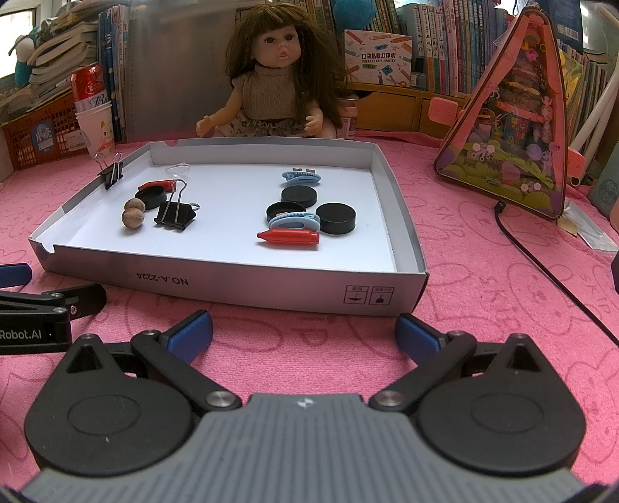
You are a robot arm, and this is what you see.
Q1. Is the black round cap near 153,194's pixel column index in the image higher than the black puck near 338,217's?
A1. no

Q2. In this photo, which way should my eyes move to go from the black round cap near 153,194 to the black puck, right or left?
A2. right

